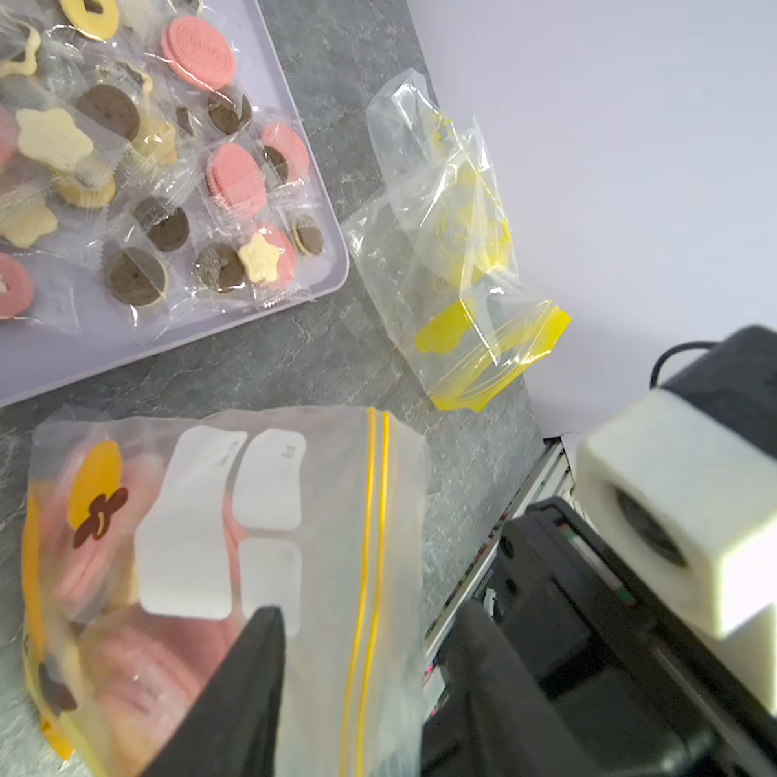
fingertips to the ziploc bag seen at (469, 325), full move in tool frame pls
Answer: right 0.096 m, down 0.044 m, forward 0.302 m
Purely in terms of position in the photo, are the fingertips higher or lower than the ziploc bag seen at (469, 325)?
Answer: lower
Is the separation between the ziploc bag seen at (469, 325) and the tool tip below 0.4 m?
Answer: yes
